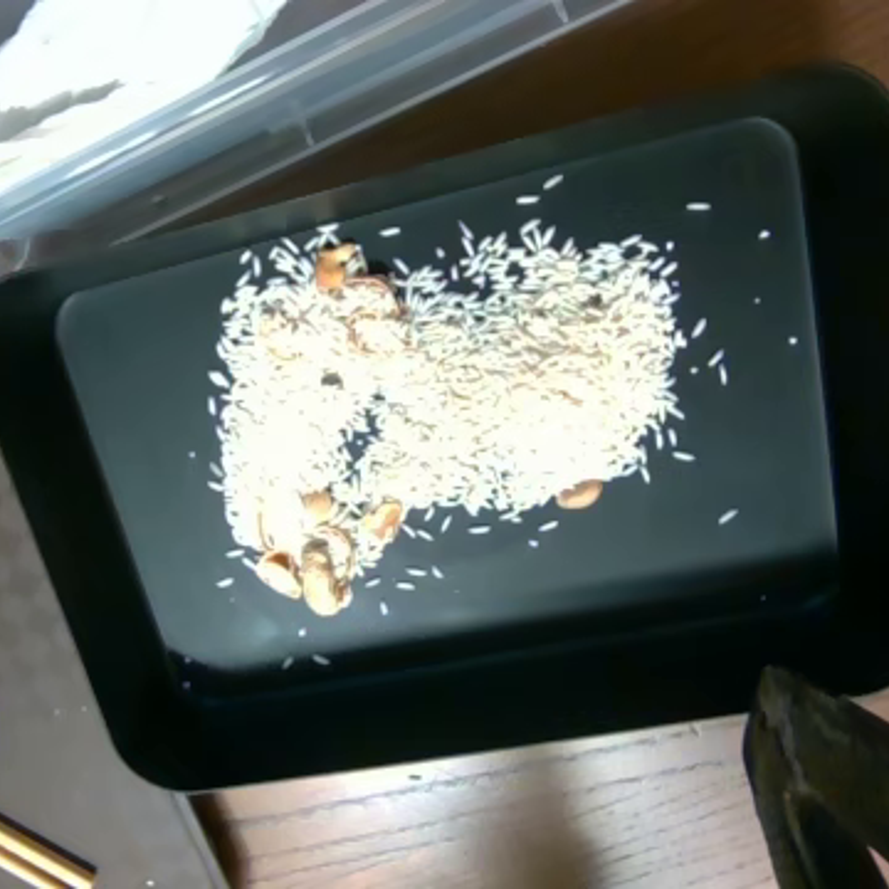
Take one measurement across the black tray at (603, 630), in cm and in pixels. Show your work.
True span ≈ 19.0 cm
Opposite edges: (418, 171), (554, 738)
Span in pixels = √((554 − 418)² + (738 − 171)²) = 583 px
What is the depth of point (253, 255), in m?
0.267
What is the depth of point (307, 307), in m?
0.267
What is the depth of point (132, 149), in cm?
17.3
